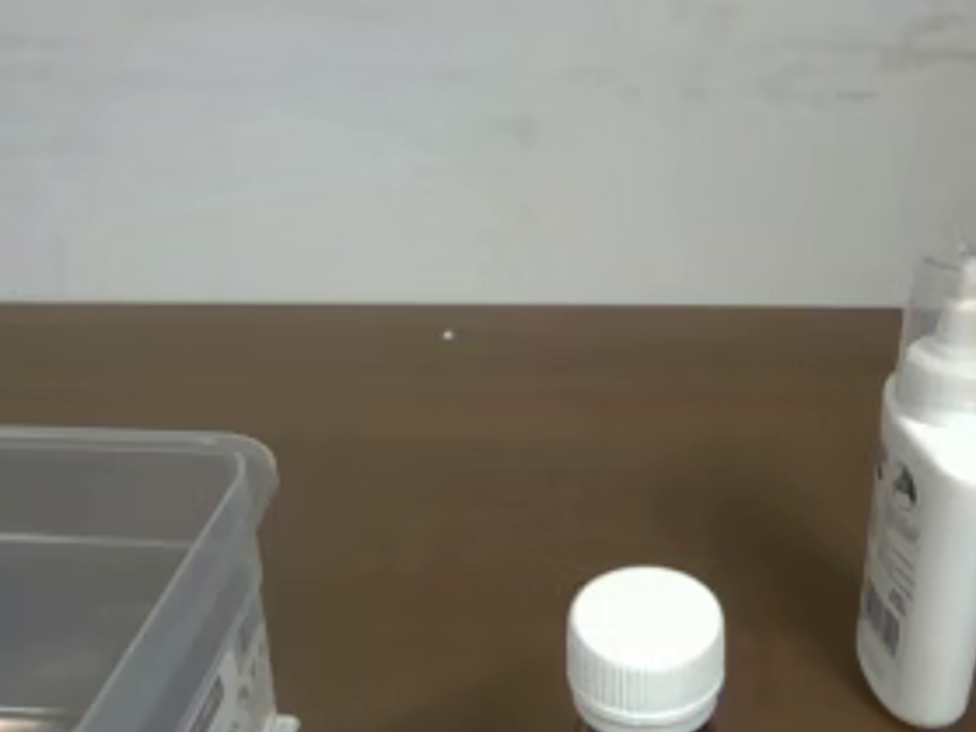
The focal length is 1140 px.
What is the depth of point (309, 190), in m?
0.61
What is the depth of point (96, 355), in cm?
58.7
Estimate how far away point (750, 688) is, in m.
0.36
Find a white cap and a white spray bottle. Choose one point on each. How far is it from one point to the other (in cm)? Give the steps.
White cap: pixel (641, 614), depth ≈ 21.3 cm
White spray bottle: pixel (946, 422), depth ≈ 29.5 cm
Gap in the image plane ≈ 9.2 cm
Depth gap = 29.5 - 21.3 = 8.2 cm
Total distance = √(gap in the image plane² + depth gap²) = √(9.2² + 8.2²) = 12.3 cm
